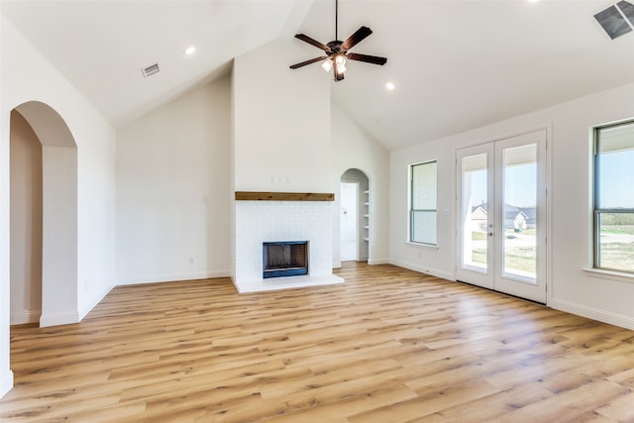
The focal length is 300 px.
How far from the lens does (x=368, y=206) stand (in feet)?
24.2

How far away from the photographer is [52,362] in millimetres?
2559

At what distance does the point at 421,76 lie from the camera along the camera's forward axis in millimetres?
4641

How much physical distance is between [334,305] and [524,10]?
12.9ft

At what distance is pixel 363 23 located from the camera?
4.32m

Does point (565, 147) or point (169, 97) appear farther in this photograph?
point (169, 97)

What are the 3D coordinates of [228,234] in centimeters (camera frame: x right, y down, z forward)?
(-168, 43, 577)

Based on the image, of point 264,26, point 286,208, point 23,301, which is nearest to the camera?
point 23,301

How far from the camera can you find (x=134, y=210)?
521cm

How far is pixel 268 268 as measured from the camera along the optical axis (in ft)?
17.9

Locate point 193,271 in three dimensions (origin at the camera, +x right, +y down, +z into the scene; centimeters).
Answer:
(-226, 110, 556)

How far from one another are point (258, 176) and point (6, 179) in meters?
3.31

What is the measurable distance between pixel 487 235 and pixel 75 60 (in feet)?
18.6

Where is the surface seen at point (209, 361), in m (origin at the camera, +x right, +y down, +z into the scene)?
(-0.92, 1.28, 2.60)

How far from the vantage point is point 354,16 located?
4266 mm

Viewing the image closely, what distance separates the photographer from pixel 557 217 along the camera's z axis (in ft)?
12.9

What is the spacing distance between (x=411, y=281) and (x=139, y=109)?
5.31 meters

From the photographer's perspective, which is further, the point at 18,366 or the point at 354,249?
the point at 354,249

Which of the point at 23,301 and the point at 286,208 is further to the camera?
the point at 286,208

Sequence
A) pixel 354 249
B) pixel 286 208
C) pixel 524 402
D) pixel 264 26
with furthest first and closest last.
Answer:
pixel 354 249 > pixel 286 208 > pixel 264 26 > pixel 524 402

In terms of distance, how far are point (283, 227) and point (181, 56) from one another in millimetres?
2952

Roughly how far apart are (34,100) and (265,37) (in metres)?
3.44

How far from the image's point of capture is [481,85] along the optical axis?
4242mm
